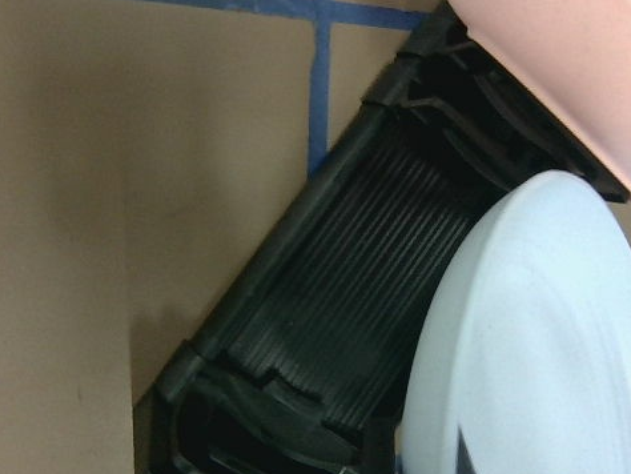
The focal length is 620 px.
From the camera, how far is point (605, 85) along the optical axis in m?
0.159

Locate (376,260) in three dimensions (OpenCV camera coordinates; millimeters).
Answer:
(29, 11, 302)

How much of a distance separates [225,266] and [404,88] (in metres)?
0.119

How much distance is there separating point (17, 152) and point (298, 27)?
5.24 inches

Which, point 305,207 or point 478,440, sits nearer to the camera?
point 478,440

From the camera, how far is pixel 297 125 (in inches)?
11.79

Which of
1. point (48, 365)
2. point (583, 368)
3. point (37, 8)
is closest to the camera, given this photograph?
point (583, 368)

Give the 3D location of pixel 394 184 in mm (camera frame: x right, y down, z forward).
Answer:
(38, -25, 297)

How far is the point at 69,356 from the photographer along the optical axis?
0.952 ft

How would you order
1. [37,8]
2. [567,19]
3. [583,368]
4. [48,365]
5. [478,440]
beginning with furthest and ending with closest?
[48,365]
[37,8]
[583,368]
[478,440]
[567,19]

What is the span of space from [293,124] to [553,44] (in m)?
0.153

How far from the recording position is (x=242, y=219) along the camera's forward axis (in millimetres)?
301

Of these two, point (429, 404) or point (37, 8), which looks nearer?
point (429, 404)

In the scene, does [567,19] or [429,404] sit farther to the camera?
[567,19]

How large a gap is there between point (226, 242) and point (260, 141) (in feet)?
0.166

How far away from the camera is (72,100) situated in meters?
0.271

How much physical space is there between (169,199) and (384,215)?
0.100 metres

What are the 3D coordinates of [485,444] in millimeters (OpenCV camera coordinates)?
(54, 66, 194)

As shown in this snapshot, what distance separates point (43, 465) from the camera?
0.296 metres

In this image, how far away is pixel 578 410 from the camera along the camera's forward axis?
8.76 inches

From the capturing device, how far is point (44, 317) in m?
0.284

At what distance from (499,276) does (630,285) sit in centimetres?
6.5

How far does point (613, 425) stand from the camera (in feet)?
0.753
